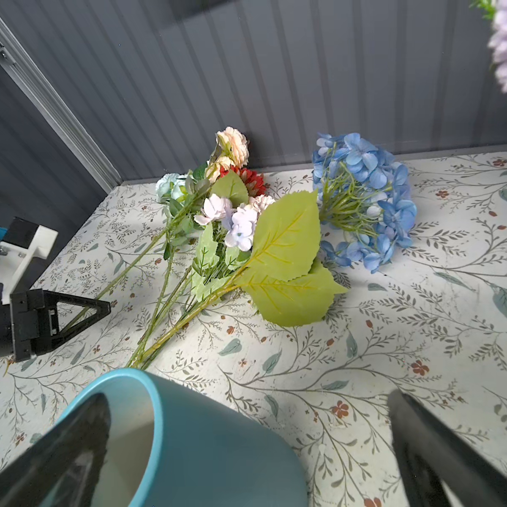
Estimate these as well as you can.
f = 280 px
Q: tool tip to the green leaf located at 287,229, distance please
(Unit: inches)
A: Measured at the fingertips, my distance to the green leaf located at 287,229 is 10.4 inches.
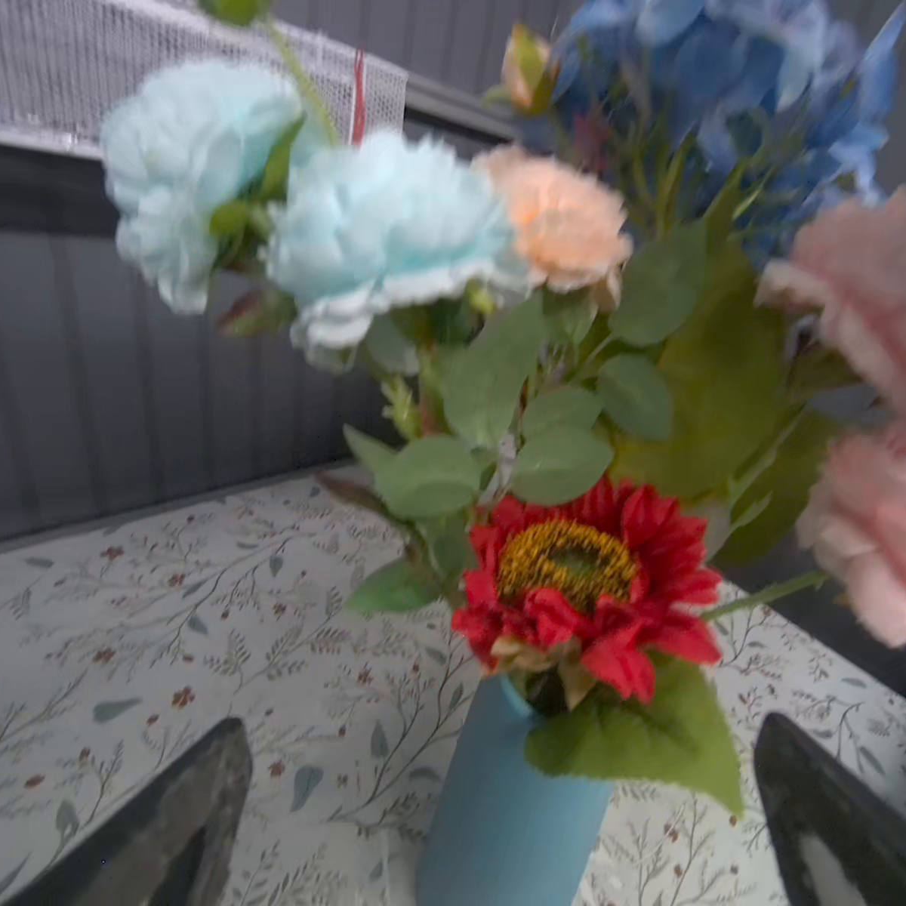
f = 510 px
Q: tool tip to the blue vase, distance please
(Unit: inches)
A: Measured at the fingertips, my distance to the blue vase is 7.8 inches.
